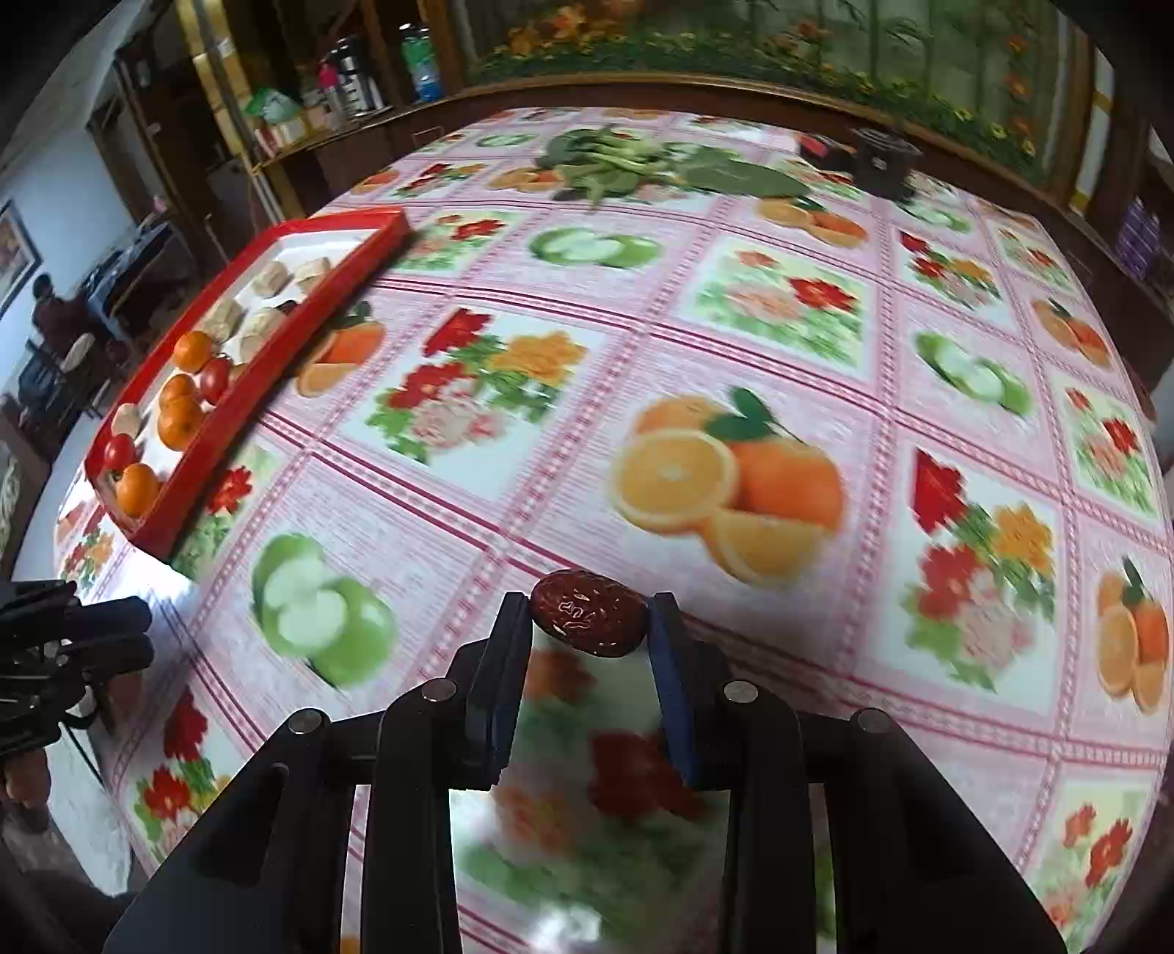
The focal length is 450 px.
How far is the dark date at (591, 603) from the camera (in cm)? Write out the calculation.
True size ≈ 2.1 cm
Edge pixels: (575, 648), (602, 576)
Apparent size = sqrt((602 - 575)^2 + (648 - 576)^2) = 77 px
Distance from the camera = focal length * true size / apparent size = 450 * 2.1 / 77 = 12.3 cm
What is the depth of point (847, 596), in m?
0.131
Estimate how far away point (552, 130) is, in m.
0.418
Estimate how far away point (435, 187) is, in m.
0.360
